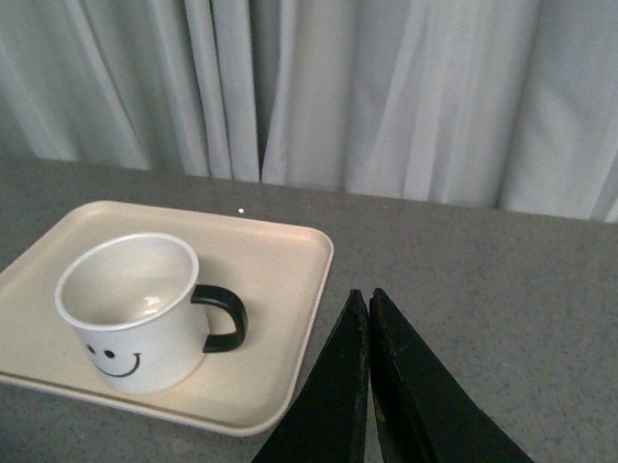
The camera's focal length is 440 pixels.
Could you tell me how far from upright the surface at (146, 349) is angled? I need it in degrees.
7
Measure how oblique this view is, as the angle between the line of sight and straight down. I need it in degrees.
53
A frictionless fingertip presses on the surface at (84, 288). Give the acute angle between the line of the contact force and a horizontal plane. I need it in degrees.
11
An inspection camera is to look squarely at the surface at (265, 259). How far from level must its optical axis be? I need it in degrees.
89
